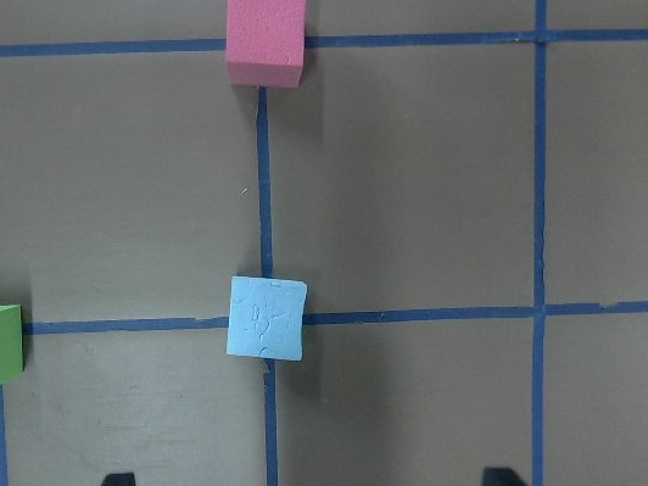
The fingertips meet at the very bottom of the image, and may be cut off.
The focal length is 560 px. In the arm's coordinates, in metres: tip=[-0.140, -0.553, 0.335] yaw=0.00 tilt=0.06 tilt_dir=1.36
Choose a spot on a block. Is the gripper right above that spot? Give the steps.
Block: pixel (264, 22)
Going straight down, the gripper lands at: (273, 332)
Offset right in the picture ~ -0.006 m
Offset up in the picture ~ 0.245 m
Picture right, in the arm's axes = (cos(yaw), sin(yaw)) = (cos(0.00), sin(0.00)) = (1.000, 0.000)
Picture up, in the arm's axes = (-sin(yaw), cos(yaw)) = (0.000, 1.000)
Move = offset right * picture right + offset up * picture up = -0.006 * (1.000, 0.000) + 0.245 * (0.000, 1.000) = (-0.006, 0.245) m
New position = tip + move = (-0.140, -0.553) + (-0.006, 0.245) = (-0.146, -0.308) m
Length of the move = sqrt((-0.006)**2 + 0.245**2) = 0.245 m
Lined up (within 0.02 m)? 0.245 >= 0.02, so no
